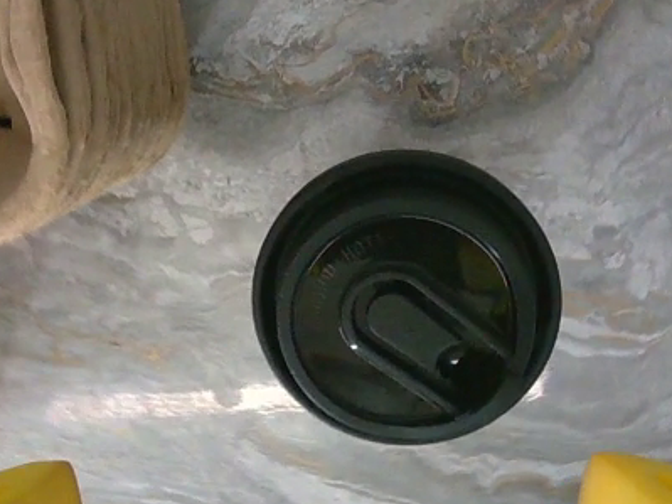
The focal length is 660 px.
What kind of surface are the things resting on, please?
A grey marble-patterned surface
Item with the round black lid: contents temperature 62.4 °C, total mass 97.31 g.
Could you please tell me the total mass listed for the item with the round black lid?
The listed total mass is 97.31 g.
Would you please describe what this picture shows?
A round black plastic cup lid is seen from above, with a stack of brown, papery-looking layers at the upper left and two yellow gripper tips at the bottom corners.
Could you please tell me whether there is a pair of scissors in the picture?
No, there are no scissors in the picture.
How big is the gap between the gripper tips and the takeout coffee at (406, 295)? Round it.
9 cm
